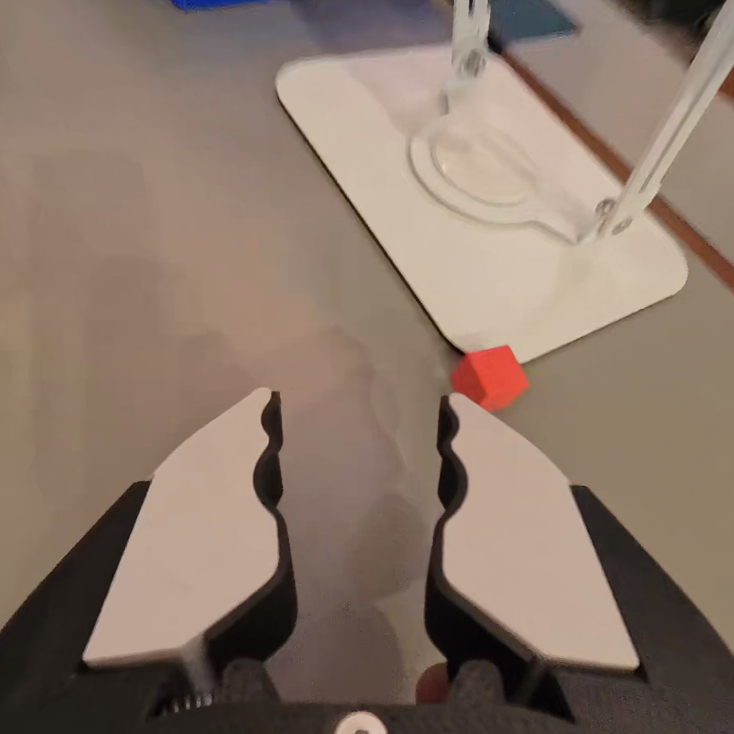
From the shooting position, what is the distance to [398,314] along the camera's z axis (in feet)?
0.706

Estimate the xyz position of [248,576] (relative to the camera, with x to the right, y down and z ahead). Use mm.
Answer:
(-19, 34, 69)

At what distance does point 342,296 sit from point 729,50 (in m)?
0.155

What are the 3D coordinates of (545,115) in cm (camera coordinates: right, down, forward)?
(11.3, -15.6, 31.6)

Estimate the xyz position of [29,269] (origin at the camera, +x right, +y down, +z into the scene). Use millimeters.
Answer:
(-136, -37, 188)

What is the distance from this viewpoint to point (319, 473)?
168 millimetres

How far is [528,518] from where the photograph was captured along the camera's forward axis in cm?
8.2

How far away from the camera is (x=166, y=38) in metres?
0.286

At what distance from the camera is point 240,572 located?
0.070 m

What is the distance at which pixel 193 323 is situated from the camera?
19.1 cm

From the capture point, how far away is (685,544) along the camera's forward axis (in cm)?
18.2

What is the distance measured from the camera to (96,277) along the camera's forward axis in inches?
7.59

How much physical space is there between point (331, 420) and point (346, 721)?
0.134 metres

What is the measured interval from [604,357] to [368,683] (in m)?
0.181

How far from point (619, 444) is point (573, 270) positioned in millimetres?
96

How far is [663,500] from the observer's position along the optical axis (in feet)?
0.626

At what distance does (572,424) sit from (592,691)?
0.161 meters
